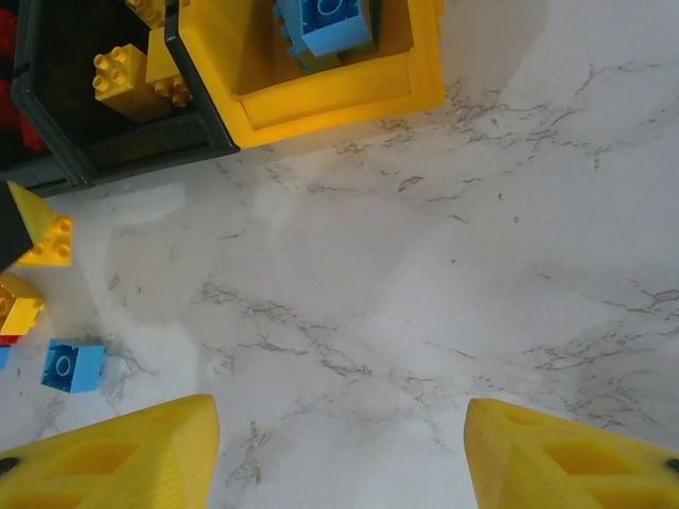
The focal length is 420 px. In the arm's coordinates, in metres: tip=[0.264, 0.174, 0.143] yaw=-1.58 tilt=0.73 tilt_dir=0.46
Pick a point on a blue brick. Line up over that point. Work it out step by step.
Blue brick: pixel (71, 371)
Going straight down, the gripper lands at: (439, 379)
Error right in the image ≈ -0.242 m
Error up in the image ≈ -0.002 m
Image right, in the arm's axes = (cos(yaw), sin(yaw)) = (cos(-1.58), sin(-1.58)) = (-0.009, -1.000)
Image up, in the arm's axes = (-sin(yaw), cos(yaw)) = (1.000, -0.009)
Move = error right * image right + error up * image up = -0.242 * (-0.009, -1.000) + (-0.002) * (1.000, -0.009) = (0.000, 0.242) m
Target = tip + move = (0.264, 0.174) + (0.000, 0.242) = (0.264, 0.416) m
Distance to move = sqrt(0.000^2 + 0.242^2) = 0.242 m
Lined up before the move (within 0.02 m)? 0.242 >= 0.02, so no
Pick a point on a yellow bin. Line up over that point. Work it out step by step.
Yellow bin: pixel (267, 103)
Going straight down, the gripper lands at: (439, 379)
Error right in the image ≈ -0.075 m
Error up in the image ≈ 0.143 m
Image right, in the arm's axes = (cos(yaw), sin(yaw)) = (cos(-1.58), sin(-1.58)) = (-0.009, -1.000)
Image up, in the arm's axes = (-sin(yaw), cos(yaw)) = (1.000, -0.009)
Move = error right * image right + error up * image up = -0.075 * (-0.009, -1.000) + 0.143 * (1.000, -0.009) = (0.144, 0.074) m
Target = tip + move = (0.264, 0.174) + (0.144, 0.074) = (0.408, 0.248) m
Distance to move = sqrt(0.144^2 + 0.074^2) = 0.162 m
Lined up before the move (within 0.02 m)? 0.162 >= 0.02, so no
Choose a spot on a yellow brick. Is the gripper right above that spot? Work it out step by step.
Yellow brick: pixel (163, 76)
Going straight down, the gripper lands at: (439, 379)
Error right in the image ≈ -0.160 m
Error up in the image ≈ 0.187 m
Image right, in the arm's axes = (cos(yaw), sin(yaw)) = (cos(-1.58), sin(-1.58)) = (-0.009, -1.000)
Image up, in the arm's axes = (-sin(yaw), cos(yaw)) = (1.000, -0.009)
Move = error right * image right + error up * image up = -0.160 * (-0.009, -1.000) + 0.187 * (1.000, -0.009) = (0.188, 0.158) m
Target = tip + move = (0.264, 0.174) + (0.188, 0.158) = (0.452, 0.332) m
Distance to move = sqrt(0.188^2 + 0.158^2) = 0.246 m
Lined up (within 0.02 m)? 0.246 >= 0.02, so no
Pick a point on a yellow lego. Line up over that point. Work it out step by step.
Yellow lego: pixel (22, 301)
Going straight down, the gripper lands at: (439, 379)
Error right in the image ≈ -0.303 m
Error up in the image ≈ 0.048 m
Image right, in the arm's axes = (cos(yaw), sin(yaw)) = (cos(-1.58), sin(-1.58)) = (-0.009, -1.000)
Image up, in the arm's axes = (-sin(yaw), cos(yaw)) = (1.000, -0.009)
Move = error right * image right + error up * image up = -0.303 * (-0.009, -1.000) + 0.048 * (1.000, -0.009) = (0.051, 0.303) m
Target = tip + move = (0.264, 0.174) + (0.051, 0.303) = (0.315, 0.477) m
Distance to move = sqrt(0.051^2 + 0.303^2) = 0.307 m
Lined up before the move (within 0.02 m)? 0.307 >= 0.02, so no
